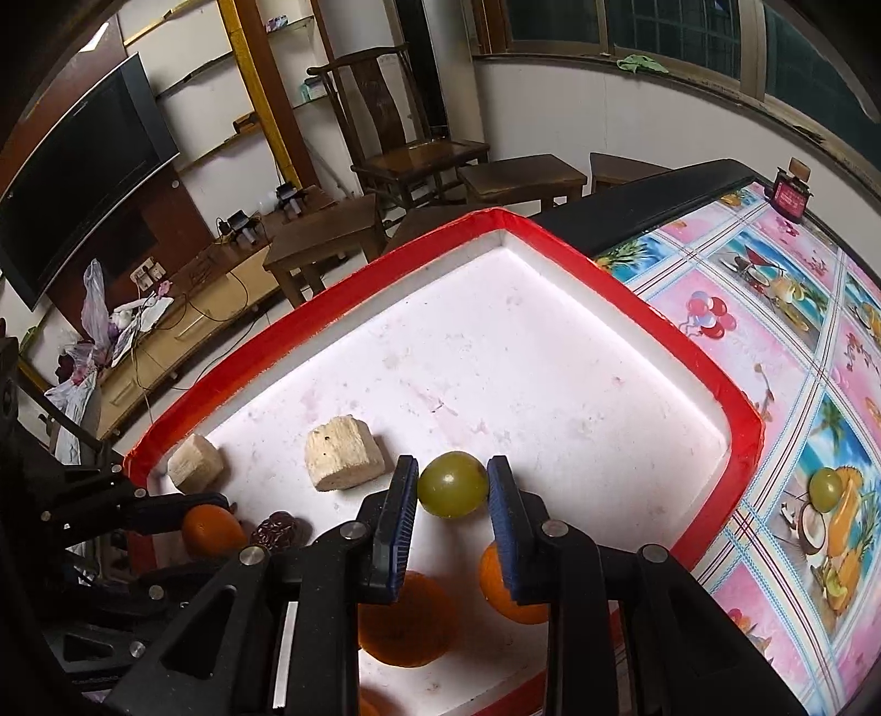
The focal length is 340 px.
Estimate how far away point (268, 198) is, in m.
1.395
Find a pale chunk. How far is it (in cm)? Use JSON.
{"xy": [344, 456], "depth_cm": 12.1}
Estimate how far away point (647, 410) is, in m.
0.144
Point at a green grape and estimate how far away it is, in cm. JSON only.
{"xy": [454, 483], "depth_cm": 11.2}
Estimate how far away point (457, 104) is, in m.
1.294
